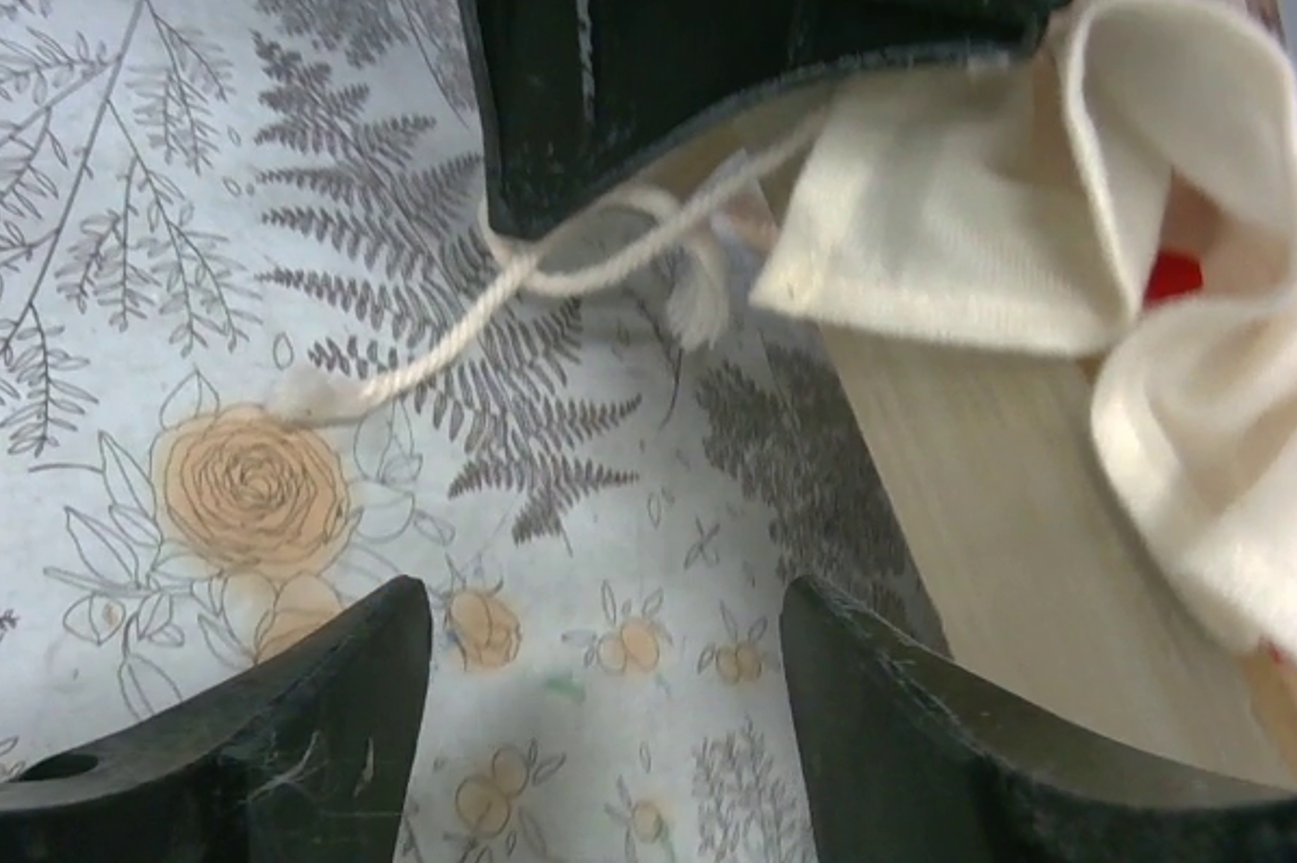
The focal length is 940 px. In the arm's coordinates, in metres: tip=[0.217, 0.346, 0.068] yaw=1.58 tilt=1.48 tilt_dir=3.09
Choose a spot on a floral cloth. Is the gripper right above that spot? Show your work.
Floral cloth: at (83, 172)
Going straight down, the gripper lands at: (426, 713)
Offset right in the picture ~ -0.095 m
Offset up in the picture ~ 0.101 m
Picture right, in the arm's axes = (cos(yaw), sin(yaw)) = (cos(1.58), sin(1.58)) = (-0.009, 1.000)
Picture up, in the arm's axes = (-sin(yaw), cos(yaw)) = (-1.000, -0.009)
Move = offset right * picture right + offset up * picture up = -0.095 * (-0.009, 1.000) + 0.101 * (-1.000, -0.009) = (-0.100, -0.096) m
Goal = tip + move = (0.217, 0.346) + (-0.100, -0.096) = (0.117, 0.250) m
Distance to move = sqrt((-0.100)**2 + (-0.096)**2) = 0.139 m
Lined up (within 0.02 m)? 0.139 >= 0.02, so no
